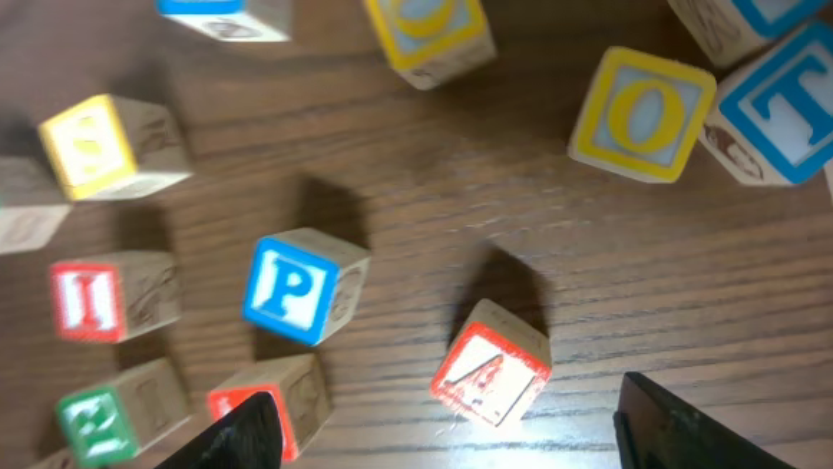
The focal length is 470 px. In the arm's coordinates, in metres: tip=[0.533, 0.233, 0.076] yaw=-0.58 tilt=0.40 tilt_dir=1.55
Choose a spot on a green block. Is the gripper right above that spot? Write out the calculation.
Green block: at (93, 420)
Going straight down, the gripper lands at: (471, 353)
Error right in the image ≈ -0.150 m
Error up in the image ≈ -0.040 m
Image right, in the arm's axes = (cos(yaw), sin(yaw)) = (cos(-0.58), sin(-0.58)) = (0.836, -0.548)
Image up, in the arm's axes = (-sin(yaw), cos(yaw)) = (0.548, 0.836)
Move = error right * image right + error up * image up = -0.150 * (0.836, -0.548) + (-0.040) * (0.548, 0.836) = (-0.147, 0.049) m
Goal = tip + move = (0.533, 0.233) + (-0.147, 0.049) = (0.386, 0.282) m
Length of the move = sqrt((-0.147)^2 + 0.049^2) = 0.155 m
Lined up (within 0.02 m)? 0.155 >= 0.02, so no
